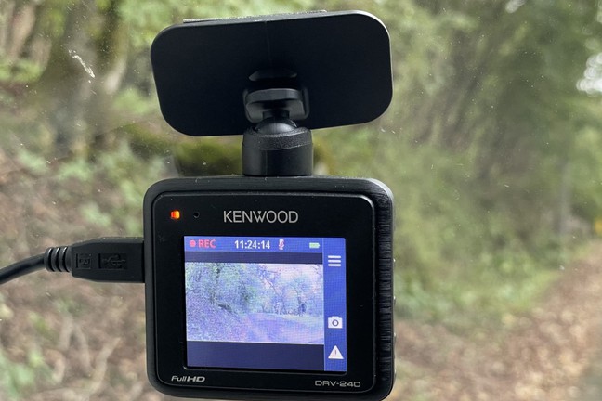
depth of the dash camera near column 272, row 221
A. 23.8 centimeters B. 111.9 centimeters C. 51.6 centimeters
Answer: A
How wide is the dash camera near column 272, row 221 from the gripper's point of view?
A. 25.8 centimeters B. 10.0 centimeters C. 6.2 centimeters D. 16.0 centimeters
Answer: C
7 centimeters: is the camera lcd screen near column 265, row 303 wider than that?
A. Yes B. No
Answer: B
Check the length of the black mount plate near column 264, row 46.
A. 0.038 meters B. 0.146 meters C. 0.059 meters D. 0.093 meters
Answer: C
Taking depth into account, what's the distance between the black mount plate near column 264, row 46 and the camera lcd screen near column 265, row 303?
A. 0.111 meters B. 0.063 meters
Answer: B
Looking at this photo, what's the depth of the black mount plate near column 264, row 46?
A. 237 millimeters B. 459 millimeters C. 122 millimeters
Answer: A
